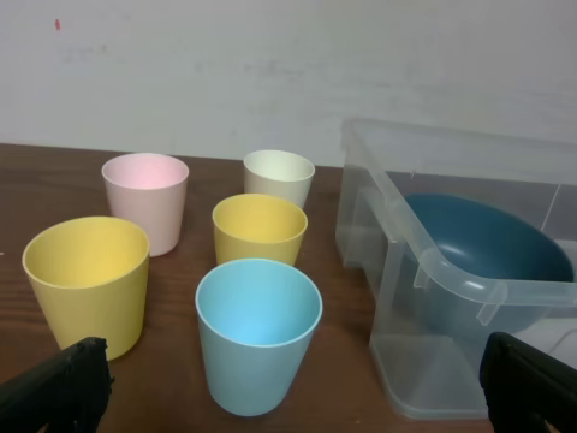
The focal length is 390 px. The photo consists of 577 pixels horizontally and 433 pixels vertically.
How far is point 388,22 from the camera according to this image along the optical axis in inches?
20.88

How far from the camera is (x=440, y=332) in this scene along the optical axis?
21.8 cm

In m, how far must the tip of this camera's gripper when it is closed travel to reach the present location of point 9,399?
0.06

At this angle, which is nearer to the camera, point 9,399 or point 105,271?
point 9,399

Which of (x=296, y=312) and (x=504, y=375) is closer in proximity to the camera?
(x=504, y=375)

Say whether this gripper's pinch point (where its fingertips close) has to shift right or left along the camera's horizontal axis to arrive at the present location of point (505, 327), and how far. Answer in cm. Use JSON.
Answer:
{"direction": "right", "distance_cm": 11.6}

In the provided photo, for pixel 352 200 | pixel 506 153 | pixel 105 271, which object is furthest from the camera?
pixel 506 153

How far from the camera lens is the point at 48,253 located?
26.4 centimetres

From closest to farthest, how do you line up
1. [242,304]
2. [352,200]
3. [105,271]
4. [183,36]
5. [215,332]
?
1. [215,332]
2. [242,304]
3. [105,271]
4. [352,200]
5. [183,36]

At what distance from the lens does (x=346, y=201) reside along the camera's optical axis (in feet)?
1.36

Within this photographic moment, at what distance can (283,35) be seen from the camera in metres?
0.52

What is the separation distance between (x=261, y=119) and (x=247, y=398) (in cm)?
42.8

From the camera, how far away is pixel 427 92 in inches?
23.12

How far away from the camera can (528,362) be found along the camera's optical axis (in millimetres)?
77

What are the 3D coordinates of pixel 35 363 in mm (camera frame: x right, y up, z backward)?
(-176, -102, -268)

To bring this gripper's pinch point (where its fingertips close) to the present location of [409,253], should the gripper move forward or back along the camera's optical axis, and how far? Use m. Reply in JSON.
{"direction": "forward", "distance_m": 0.122}

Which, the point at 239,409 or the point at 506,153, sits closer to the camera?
the point at 239,409

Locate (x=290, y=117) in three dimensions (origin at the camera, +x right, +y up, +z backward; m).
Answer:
(0.002, 0.148, -0.584)

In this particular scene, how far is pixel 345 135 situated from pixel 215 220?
16.6 cm

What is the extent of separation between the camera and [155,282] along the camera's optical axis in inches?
13.96

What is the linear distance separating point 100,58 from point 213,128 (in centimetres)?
17.2

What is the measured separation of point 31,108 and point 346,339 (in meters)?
0.52

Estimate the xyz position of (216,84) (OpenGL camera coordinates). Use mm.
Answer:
(-101, 185, -547)

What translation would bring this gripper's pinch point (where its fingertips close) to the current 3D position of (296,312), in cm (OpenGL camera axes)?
(0.6, -3.0, -16.6)

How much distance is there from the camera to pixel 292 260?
0.32m

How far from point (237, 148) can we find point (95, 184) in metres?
0.21

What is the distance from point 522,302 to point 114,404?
0.814ft
